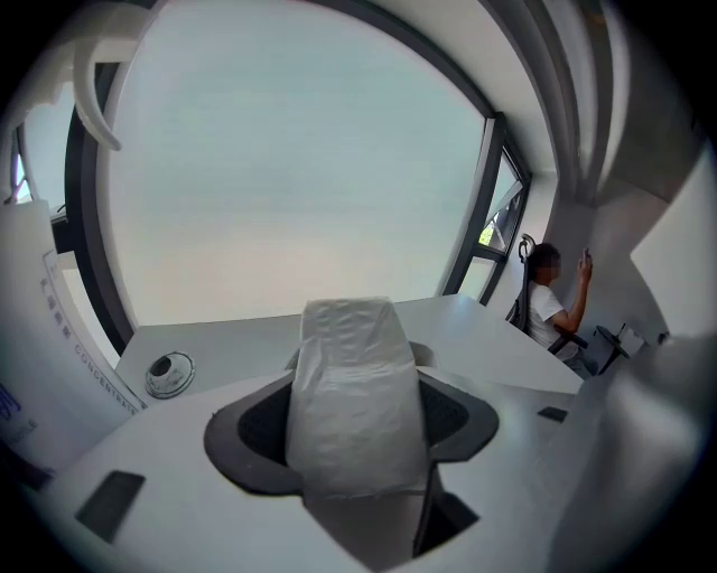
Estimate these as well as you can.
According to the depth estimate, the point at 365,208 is 58.7 centimetres from the camera.
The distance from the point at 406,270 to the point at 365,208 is 37.8 centimetres.
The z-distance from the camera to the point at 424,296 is 97.5 centimetres.
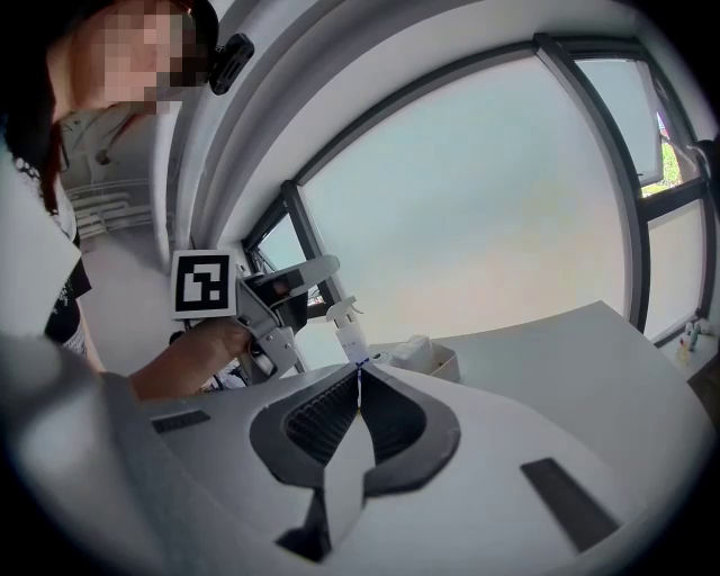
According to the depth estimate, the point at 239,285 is 15.0 centimetres from the camera.
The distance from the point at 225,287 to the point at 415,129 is 94.2 centimetres.
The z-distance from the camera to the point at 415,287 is 85.1 centimetres.
